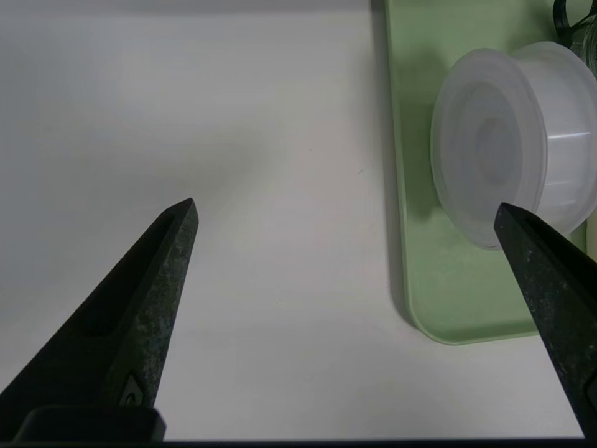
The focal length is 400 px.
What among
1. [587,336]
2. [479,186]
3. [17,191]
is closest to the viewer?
[587,336]

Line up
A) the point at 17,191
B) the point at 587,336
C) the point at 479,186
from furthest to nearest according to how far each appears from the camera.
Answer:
the point at 17,191
the point at 479,186
the point at 587,336

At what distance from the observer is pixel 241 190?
0.850 feet

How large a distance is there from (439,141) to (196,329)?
0.194 metres

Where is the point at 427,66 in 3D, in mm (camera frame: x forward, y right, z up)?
(267, 87, 106)

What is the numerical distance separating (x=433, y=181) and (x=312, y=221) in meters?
0.085

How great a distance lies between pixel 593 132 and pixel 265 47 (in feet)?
0.624

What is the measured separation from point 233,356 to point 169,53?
0.643 ft

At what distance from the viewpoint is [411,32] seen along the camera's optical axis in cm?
26.6

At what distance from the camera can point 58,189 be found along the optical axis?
0.820ft

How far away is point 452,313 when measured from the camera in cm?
27.0

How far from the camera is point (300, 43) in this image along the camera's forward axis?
0.261 metres

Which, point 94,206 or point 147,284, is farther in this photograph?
point 94,206

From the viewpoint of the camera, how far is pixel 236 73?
0.847 ft

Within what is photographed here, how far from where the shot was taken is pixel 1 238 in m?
0.247

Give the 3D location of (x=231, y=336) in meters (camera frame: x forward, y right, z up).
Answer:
(0.259, -0.043, -0.072)

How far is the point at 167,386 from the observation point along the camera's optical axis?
0.256 metres

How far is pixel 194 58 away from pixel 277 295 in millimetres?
160

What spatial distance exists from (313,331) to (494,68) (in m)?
0.184

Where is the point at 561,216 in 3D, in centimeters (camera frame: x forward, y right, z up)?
(18.4, 12.5, 0.4)

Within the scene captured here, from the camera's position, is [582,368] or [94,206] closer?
[582,368]

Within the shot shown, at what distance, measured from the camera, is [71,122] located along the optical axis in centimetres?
25.0
